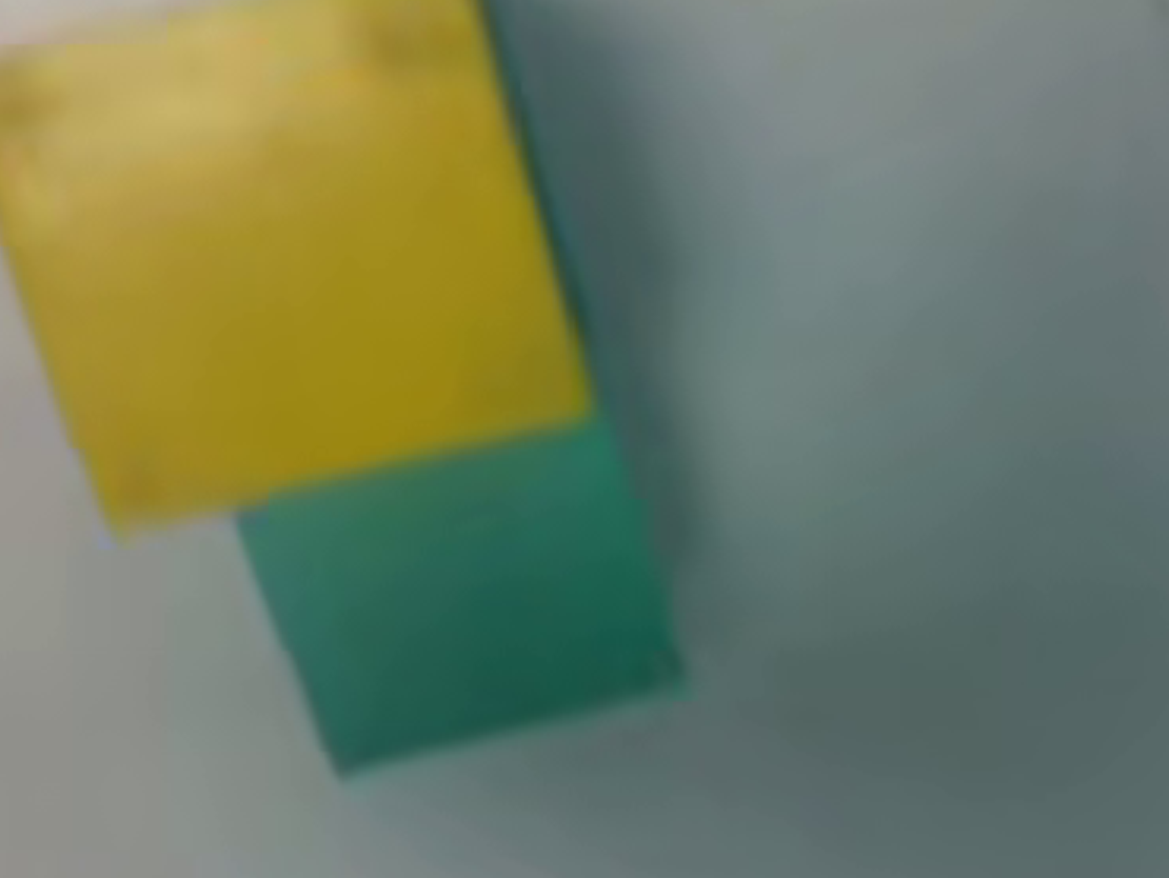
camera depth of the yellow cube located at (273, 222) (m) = 0.174
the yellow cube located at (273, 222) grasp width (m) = 0.046
